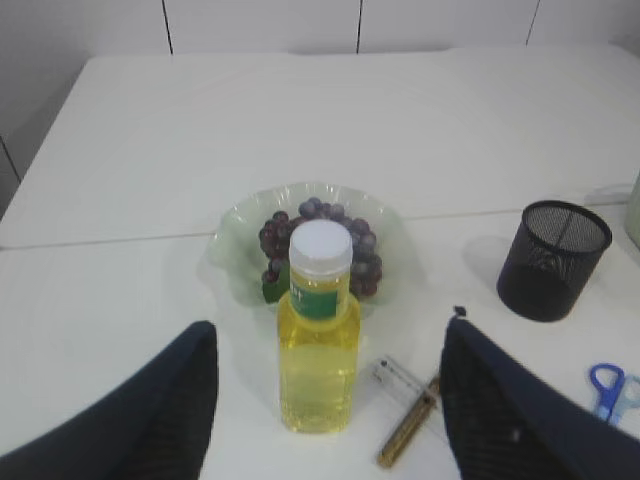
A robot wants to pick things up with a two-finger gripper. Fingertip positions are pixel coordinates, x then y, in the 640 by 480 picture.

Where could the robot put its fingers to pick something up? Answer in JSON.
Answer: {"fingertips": [[509, 239], [605, 265]]}

